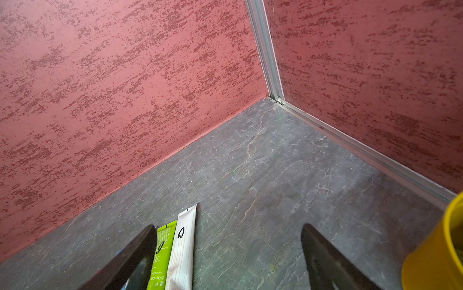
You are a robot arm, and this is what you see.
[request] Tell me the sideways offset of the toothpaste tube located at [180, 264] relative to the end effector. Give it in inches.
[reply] 2.9 inches left.
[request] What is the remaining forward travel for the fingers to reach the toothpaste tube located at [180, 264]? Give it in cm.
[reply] Close to 8.0 centimeters.
